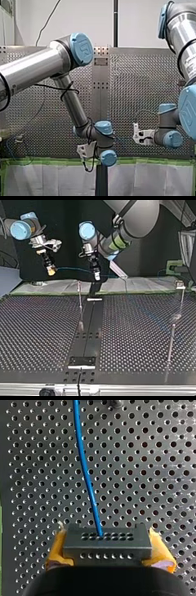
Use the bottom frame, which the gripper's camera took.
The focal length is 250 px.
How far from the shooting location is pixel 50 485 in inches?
15.52

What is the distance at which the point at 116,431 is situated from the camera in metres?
0.370

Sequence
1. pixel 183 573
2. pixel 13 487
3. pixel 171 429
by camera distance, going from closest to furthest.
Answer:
pixel 171 429
pixel 183 573
pixel 13 487

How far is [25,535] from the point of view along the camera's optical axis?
416mm

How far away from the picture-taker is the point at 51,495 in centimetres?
39.6

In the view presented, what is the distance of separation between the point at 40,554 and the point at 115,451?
0.693ft

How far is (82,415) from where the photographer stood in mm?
369

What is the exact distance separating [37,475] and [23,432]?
0.228ft

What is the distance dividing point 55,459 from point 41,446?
29 mm

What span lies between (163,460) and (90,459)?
110 mm

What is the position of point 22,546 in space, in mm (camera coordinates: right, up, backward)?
(-128, -83, -420)

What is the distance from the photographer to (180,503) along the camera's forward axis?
360 mm

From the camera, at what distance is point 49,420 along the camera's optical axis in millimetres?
379

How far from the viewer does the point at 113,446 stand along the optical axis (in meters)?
0.367

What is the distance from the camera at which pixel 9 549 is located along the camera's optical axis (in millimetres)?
425

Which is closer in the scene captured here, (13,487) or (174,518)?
(174,518)

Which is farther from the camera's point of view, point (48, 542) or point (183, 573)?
point (48, 542)

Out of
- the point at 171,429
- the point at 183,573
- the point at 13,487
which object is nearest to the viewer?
the point at 171,429

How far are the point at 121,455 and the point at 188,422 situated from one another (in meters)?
0.102

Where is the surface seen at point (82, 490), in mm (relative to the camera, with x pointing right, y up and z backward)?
(-24, 12, -386)

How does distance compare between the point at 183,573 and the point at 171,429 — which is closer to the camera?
the point at 171,429

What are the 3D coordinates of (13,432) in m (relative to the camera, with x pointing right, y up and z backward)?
(-0.133, 0.103, -0.394)

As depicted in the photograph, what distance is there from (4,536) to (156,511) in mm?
258
